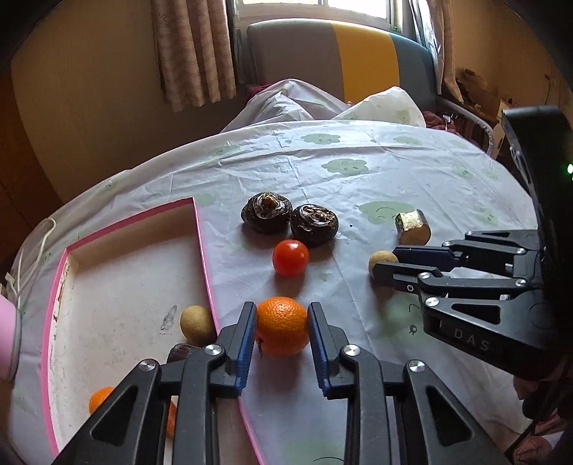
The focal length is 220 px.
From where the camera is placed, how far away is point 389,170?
272 mm

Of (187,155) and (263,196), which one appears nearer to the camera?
(263,196)

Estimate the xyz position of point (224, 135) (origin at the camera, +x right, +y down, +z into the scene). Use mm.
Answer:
(-99, -200, 336)

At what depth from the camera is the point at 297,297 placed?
16.6 centimetres

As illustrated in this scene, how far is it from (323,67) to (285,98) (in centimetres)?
44.2

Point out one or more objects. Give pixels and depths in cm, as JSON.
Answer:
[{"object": "red tomato", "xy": [290, 263], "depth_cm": 16.6}, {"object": "pink-edged box", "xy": [125, 279], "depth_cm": 17.7}, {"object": "orange", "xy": [283, 329], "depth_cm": 11.3}]

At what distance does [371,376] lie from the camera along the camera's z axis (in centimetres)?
6.1

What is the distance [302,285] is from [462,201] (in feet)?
0.878

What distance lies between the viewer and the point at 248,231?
21.3 cm

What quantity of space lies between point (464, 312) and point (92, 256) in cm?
33.0

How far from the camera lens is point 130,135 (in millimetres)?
861

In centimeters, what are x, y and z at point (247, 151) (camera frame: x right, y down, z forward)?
(-5.2, -15.2, 31.1)

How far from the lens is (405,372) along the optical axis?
0.062 m

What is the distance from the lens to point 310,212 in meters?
0.194

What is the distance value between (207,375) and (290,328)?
0.057 m

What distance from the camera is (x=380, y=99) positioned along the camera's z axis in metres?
0.489

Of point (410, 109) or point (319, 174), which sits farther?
point (410, 109)

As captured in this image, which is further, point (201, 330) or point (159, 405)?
point (201, 330)
